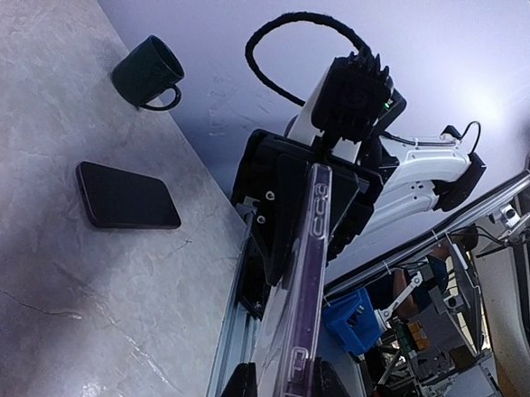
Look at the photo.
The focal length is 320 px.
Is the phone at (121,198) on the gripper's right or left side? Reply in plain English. From the hand's current position, the phone at (121,198) is to the left.
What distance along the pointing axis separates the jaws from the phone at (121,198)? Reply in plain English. For the fingertips to be even with the phone at (121,198), the arm must advance 22.1cm.
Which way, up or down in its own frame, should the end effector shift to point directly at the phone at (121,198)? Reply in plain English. For pointing at the phone at (121,198), the required vertical shift in gripper coordinates is down.
